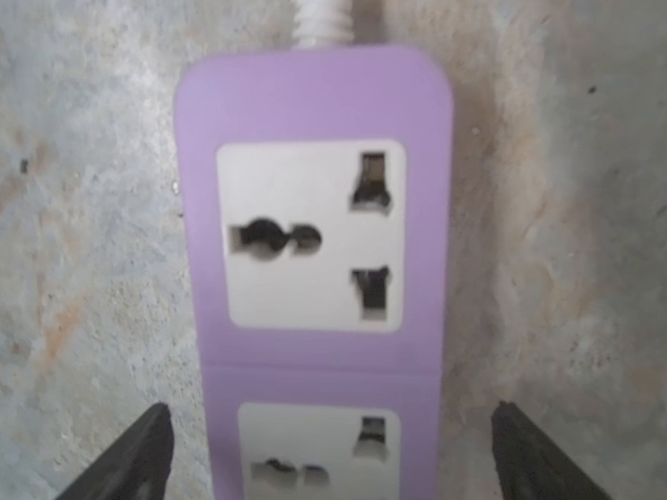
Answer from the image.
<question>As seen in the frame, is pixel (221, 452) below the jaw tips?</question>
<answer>Yes.</answer>
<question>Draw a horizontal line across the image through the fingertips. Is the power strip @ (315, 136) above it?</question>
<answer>Yes.</answer>
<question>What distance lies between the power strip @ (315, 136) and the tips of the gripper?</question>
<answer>Around 67 millimeters to the power strip @ (315, 136).</answer>
